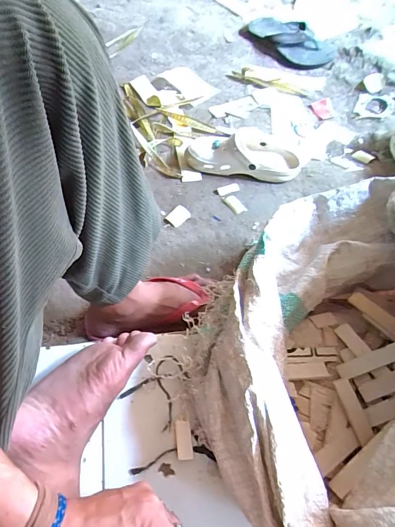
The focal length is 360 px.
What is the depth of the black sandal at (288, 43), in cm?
101.7
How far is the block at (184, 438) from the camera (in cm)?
42.6
